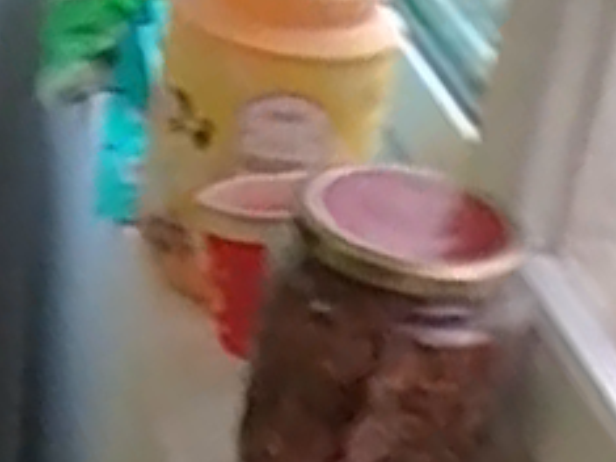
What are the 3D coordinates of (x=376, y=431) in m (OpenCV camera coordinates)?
(0.023, 0.069, 0.515)

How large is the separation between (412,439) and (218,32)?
201mm

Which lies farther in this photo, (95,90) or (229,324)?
(95,90)

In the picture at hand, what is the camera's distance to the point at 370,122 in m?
0.658

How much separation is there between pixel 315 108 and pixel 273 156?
0.029 m

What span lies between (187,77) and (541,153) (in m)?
0.160

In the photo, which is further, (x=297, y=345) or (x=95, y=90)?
(x=95, y=90)

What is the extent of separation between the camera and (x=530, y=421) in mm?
552

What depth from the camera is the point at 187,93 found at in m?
0.641

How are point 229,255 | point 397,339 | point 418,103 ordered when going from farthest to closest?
point 418,103, point 229,255, point 397,339

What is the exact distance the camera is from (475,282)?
0.504 metres

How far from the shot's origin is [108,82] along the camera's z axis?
2.850 feet

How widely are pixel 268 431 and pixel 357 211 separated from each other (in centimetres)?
8.7

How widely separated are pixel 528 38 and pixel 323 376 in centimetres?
15.3

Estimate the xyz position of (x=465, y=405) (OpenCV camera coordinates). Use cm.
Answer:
(5.4, 6.0, 52.2)

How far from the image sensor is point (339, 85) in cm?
64.1

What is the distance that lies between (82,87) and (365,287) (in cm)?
41.5

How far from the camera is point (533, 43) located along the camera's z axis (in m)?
0.560

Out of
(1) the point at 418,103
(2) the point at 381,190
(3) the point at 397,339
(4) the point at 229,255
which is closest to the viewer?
(3) the point at 397,339

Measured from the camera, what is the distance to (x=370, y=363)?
50.4 cm

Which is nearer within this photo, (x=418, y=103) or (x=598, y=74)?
(x=598, y=74)

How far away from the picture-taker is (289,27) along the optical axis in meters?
0.622

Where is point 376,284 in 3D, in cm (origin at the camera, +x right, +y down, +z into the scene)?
(2.2, 1.8, 49.7)
